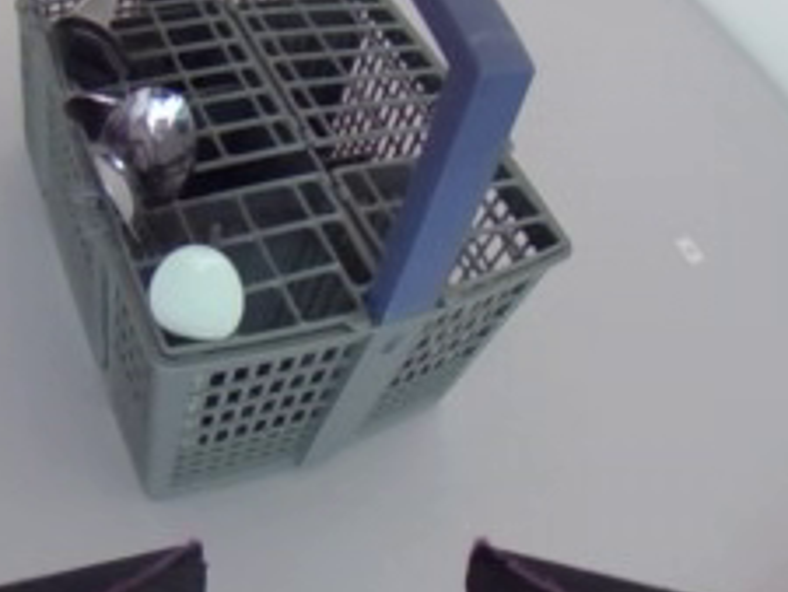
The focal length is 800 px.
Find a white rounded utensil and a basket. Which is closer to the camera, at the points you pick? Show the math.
White rounded utensil: at (194, 292), depth ≈ 19.3 cm
Basket: at (274, 183), depth ≈ 24.5 cm
Compare the depths: 19.3 < 24.5
Closer to the camera: white rounded utensil
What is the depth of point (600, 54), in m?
0.56
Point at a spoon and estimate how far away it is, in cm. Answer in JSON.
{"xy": [134, 124], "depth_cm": 21.1}
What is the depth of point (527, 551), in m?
0.34
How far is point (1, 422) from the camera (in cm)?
30.7
